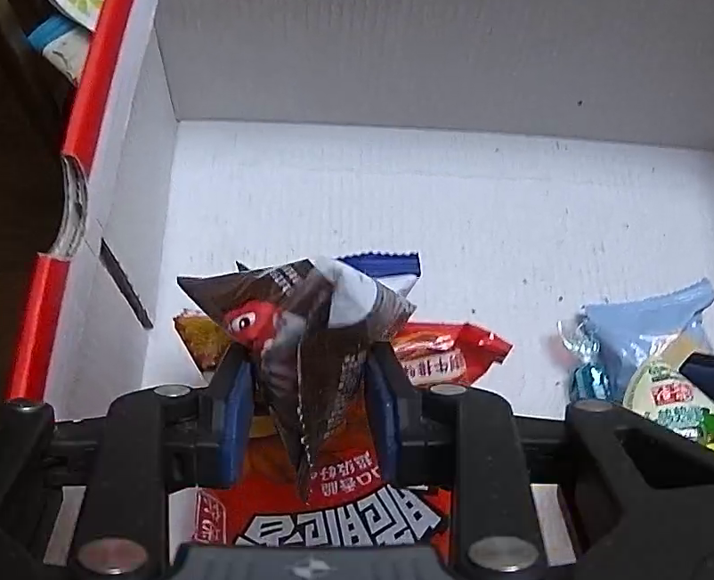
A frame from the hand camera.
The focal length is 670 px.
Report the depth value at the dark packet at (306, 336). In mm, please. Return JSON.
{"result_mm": 136}

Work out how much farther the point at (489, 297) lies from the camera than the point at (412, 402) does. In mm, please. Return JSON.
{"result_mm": 152}

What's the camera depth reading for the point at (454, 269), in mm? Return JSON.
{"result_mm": 268}

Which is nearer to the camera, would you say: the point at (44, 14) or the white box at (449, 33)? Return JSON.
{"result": "white box at (449, 33)"}

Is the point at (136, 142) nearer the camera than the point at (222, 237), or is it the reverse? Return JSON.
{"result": "point at (136, 142)"}

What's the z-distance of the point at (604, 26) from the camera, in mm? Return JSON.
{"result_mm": 230}

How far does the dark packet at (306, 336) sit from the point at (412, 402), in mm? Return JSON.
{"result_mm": 32}

